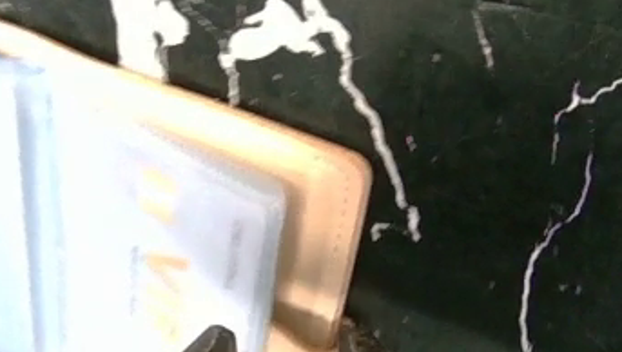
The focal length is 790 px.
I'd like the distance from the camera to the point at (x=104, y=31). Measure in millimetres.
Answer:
167 millimetres
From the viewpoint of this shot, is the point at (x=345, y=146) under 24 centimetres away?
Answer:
yes
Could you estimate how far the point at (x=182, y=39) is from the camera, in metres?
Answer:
0.159 metres
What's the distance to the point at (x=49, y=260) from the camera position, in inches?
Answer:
7.6 inches
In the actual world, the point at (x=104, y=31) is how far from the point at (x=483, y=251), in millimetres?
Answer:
89 millimetres
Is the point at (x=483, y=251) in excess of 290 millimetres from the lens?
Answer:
no
